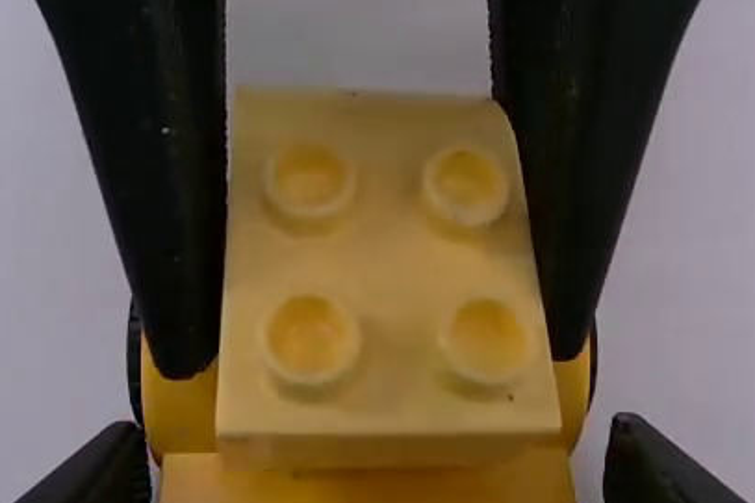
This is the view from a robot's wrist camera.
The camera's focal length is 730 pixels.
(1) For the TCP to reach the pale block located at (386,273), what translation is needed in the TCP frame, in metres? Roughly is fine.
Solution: right by 0.00 m, up by 0.03 m, back by 0.01 m
